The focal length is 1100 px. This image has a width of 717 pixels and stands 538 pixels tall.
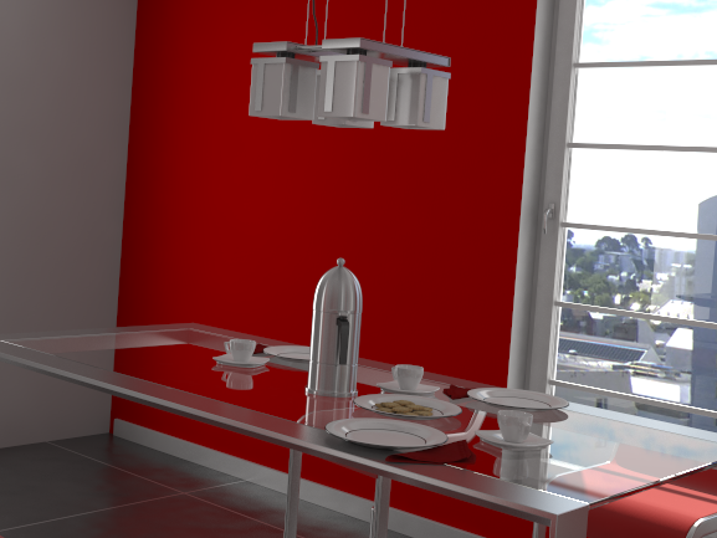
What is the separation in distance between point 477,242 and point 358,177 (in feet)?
2.27

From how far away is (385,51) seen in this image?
86.6 inches

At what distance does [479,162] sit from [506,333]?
0.69 m

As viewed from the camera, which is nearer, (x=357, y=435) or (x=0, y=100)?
(x=357, y=435)

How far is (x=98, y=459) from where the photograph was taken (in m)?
5.47

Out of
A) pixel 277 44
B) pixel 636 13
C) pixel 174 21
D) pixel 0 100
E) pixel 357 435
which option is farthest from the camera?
pixel 174 21

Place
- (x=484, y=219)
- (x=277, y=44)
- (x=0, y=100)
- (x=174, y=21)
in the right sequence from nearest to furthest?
(x=277, y=44)
(x=484, y=219)
(x=0, y=100)
(x=174, y=21)

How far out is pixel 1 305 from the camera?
214 inches

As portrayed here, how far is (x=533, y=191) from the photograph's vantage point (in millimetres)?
4377

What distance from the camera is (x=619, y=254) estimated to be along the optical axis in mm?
4192

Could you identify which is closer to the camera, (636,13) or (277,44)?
(277,44)

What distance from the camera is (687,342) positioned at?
4026mm

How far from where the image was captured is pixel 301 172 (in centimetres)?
508

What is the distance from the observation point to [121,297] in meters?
5.96

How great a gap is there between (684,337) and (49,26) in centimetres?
341

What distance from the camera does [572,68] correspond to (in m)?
4.29

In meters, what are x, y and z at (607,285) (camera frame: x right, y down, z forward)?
(0.94, 0.06, 4.22)

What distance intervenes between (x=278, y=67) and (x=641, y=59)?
224 cm

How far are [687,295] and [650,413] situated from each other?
18.1 inches

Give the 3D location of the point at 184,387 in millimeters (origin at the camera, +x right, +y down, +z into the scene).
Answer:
(-362, 245, 2285)

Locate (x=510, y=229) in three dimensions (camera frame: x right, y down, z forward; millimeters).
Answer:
(592, -157, 4352)

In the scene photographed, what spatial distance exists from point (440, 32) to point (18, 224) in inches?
92.8

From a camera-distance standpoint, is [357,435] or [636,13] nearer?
[357,435]
